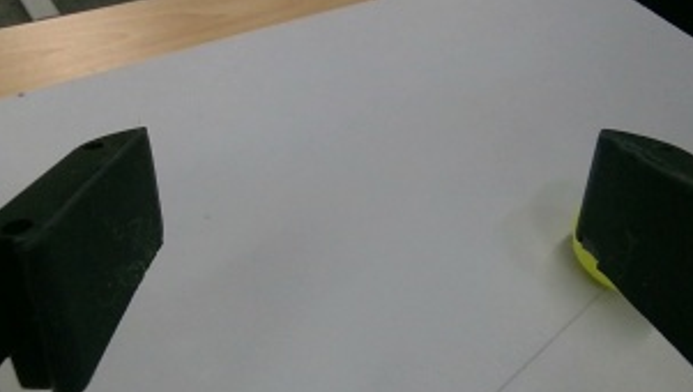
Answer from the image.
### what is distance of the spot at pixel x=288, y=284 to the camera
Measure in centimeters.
Maybe 26.1 cm.

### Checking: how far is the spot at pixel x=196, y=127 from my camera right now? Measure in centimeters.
About 31.8 cm.

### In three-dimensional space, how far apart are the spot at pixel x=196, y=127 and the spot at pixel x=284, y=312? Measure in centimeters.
13.8 cm

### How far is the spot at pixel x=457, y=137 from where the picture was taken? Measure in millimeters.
Looks like 361 mm.

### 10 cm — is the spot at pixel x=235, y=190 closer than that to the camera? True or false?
false

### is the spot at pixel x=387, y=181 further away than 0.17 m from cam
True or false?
true

